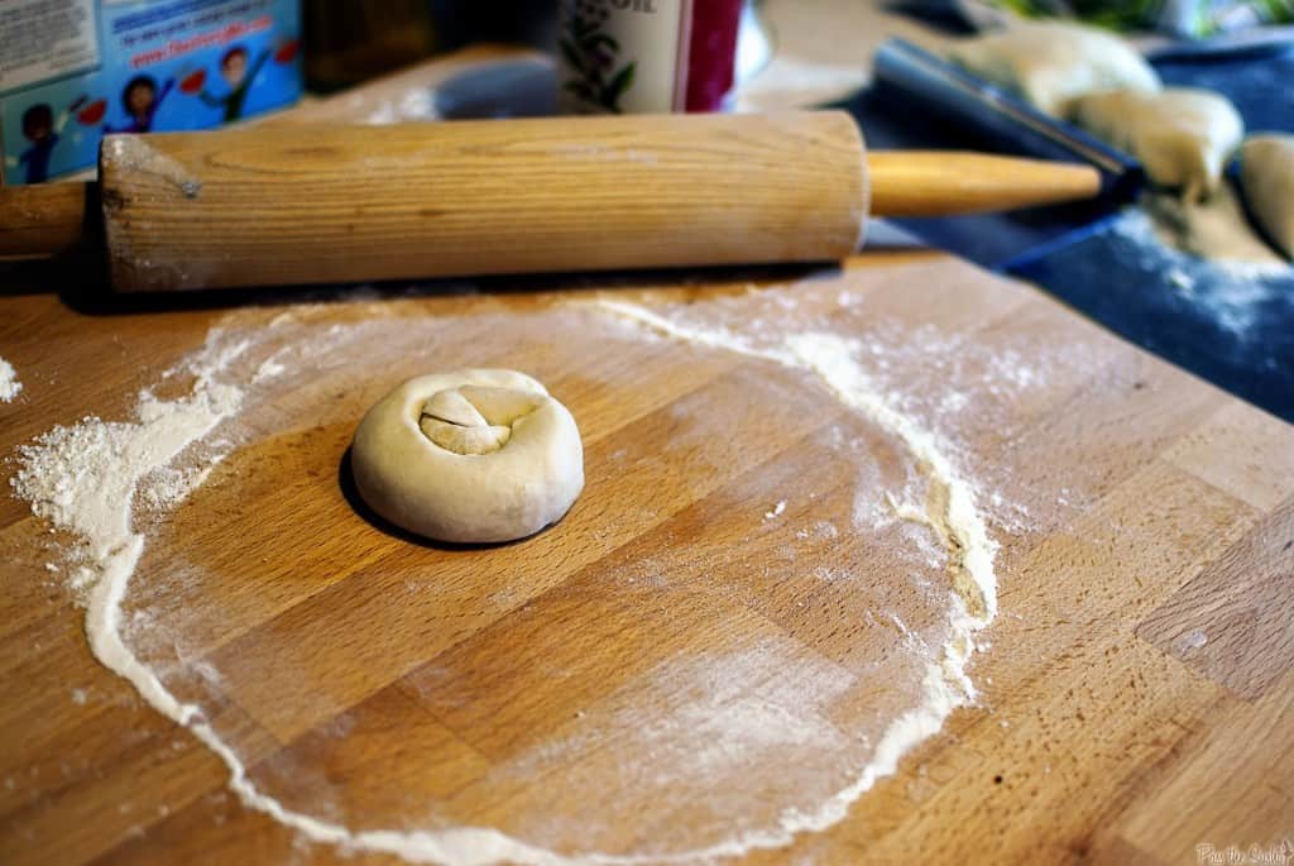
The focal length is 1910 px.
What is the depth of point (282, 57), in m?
0.795
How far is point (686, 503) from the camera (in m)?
0.619
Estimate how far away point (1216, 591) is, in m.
0.608
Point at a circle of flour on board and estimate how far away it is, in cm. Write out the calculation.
Pixel: (698, 689)
Opposite edges: (22, 494), (969, 682)
Size in the image = √((969 − 22)² + (682 − 494)²) = 965 px
Physical size ≈ 28.6 cm
Depth = focal length × physical size / size in the image = 1910 × 28.6 / 965 = 56.6 cm
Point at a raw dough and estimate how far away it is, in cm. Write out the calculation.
Pixel: (470, 455)
Opposite edges: (351, 453), (581, 458)
Size in the image = √((581 − 351)² + (458 − 453)²) = 230 px
Physical size ≈ 7.2 cm
Depth = focal length × physical size / size in the image = 1910 × 7.2 / 230 = 59.8 cm
